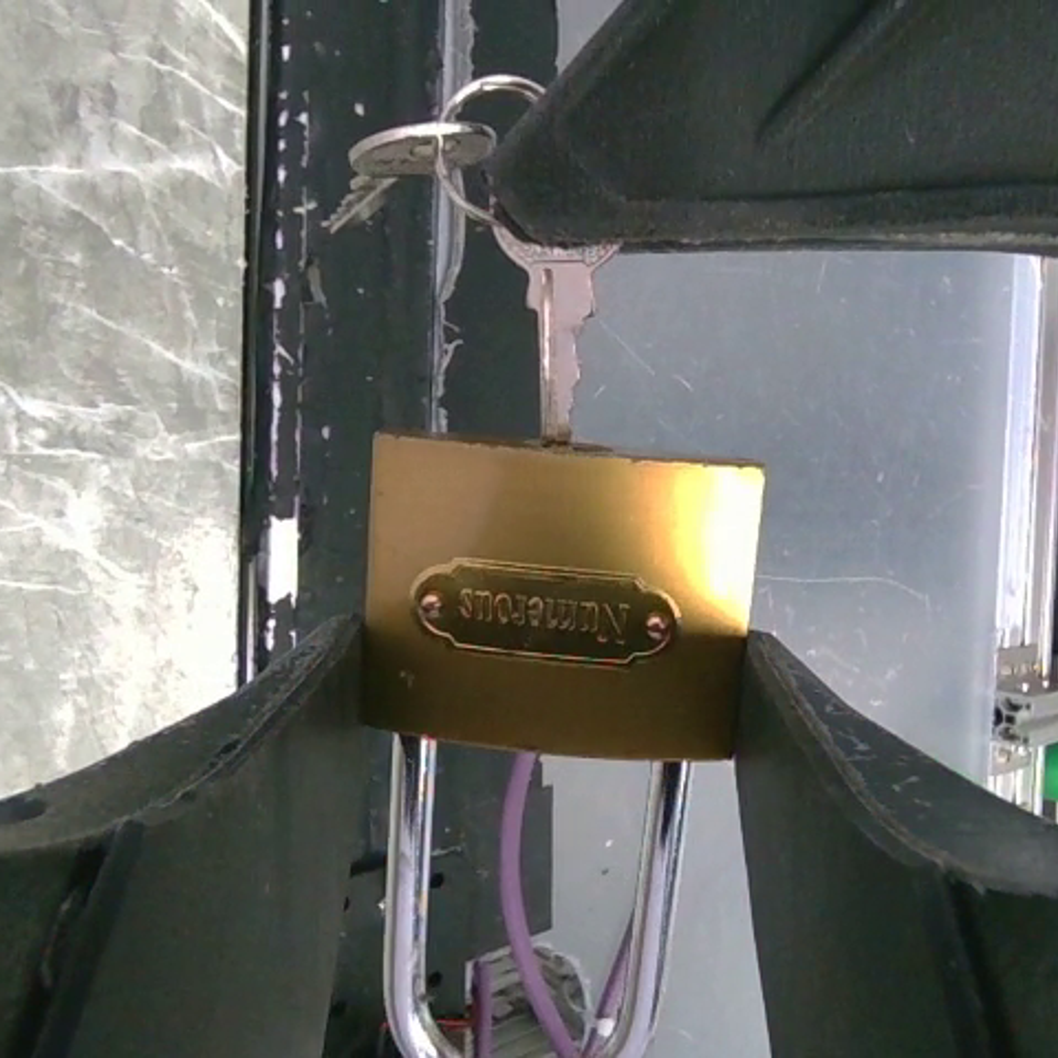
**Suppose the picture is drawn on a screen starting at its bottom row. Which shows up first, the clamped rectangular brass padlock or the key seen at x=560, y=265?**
the clamped rectangular brass padlock

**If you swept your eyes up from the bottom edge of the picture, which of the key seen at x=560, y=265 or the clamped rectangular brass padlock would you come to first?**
the clamped rectangular brass padlock

